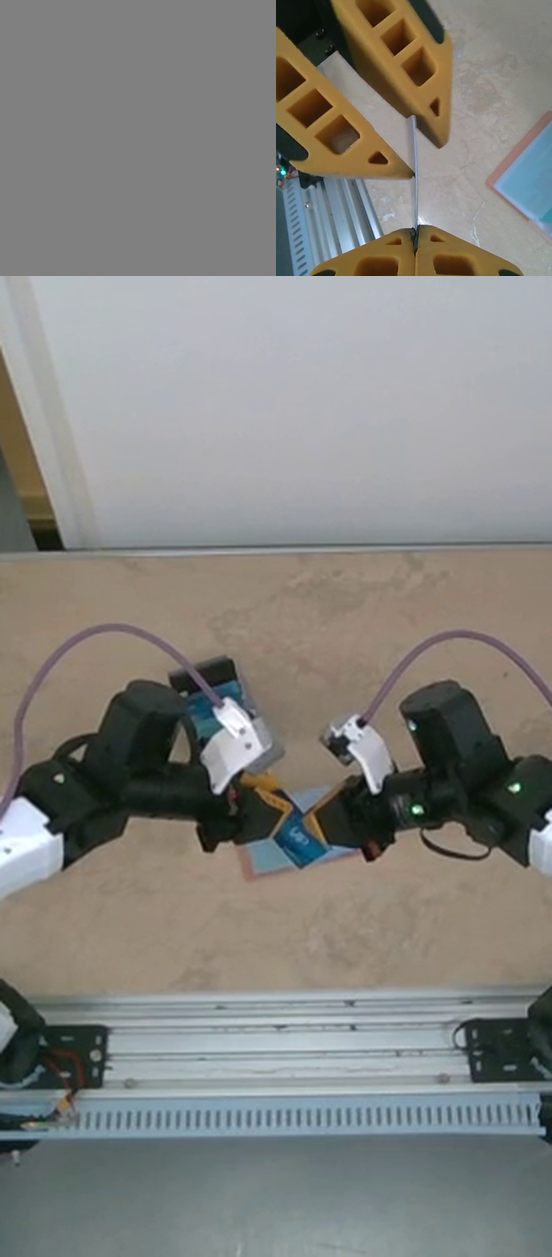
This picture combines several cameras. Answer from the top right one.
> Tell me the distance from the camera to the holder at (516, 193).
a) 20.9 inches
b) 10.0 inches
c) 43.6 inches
b
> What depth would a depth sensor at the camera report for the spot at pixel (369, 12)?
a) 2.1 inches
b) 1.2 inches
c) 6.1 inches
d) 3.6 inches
d
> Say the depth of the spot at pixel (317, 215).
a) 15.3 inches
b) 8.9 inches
a
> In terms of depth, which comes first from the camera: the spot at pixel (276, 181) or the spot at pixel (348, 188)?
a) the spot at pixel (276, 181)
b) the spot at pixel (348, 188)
b
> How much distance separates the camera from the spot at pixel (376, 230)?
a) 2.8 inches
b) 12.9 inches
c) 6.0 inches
b
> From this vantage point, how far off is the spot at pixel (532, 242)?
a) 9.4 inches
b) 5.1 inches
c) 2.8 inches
a
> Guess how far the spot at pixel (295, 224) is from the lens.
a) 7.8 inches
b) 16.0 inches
b
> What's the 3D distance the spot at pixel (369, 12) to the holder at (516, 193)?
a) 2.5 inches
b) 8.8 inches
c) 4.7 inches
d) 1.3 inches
b
